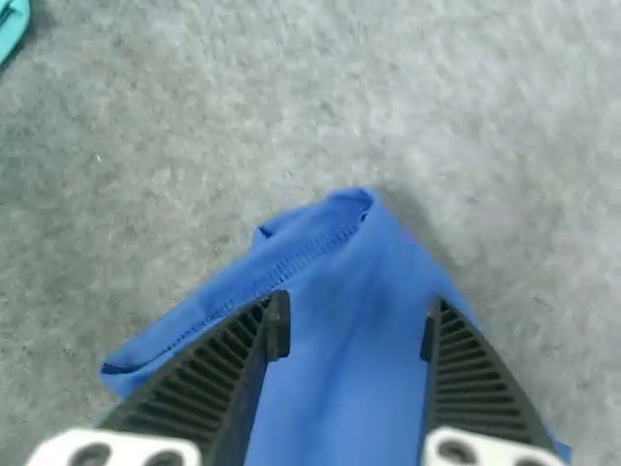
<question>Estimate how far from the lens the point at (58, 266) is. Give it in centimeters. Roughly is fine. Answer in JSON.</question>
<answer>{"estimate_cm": 20}</answer>
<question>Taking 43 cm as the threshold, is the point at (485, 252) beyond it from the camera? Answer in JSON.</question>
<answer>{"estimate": false}</answer>
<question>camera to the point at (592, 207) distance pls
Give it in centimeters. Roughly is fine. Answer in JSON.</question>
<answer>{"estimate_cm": 21}</answer>
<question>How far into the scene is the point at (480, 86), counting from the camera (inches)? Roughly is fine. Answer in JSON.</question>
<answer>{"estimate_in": 8}</answer>
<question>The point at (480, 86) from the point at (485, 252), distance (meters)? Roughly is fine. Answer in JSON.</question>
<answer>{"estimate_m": 0.08}</answer>
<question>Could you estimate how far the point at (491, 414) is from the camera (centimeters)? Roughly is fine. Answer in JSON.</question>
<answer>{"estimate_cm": 9}</answer>
